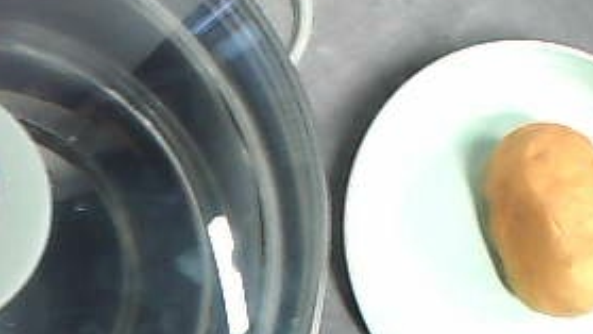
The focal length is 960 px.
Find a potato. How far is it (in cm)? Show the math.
Position in the image: (557, 211)
Edges: (525, 126), (587, 311)
Apparent size = √((587 - 525)² + (311 - 126)²) = 195 px
Real size ≈ 9.2 cm
Distance = focal length · real size / apparent size = 960 · 9.2 / 195 = 45.3 cm
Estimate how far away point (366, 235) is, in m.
0.461
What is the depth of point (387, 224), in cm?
47.1
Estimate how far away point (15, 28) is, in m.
0.366
